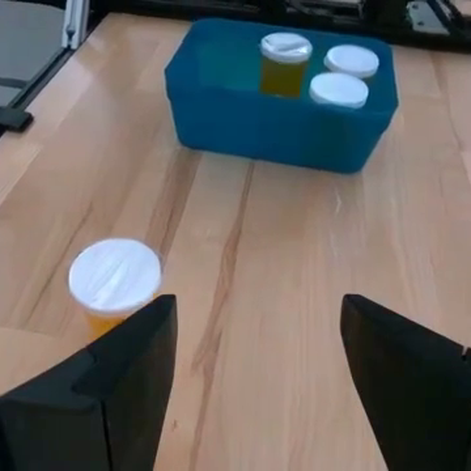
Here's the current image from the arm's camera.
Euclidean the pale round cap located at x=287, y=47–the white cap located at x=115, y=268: 26.6 centimetres
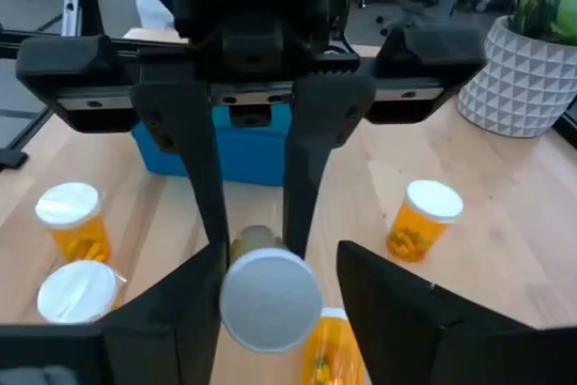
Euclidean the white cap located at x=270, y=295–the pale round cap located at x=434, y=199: 24.8 centimetres
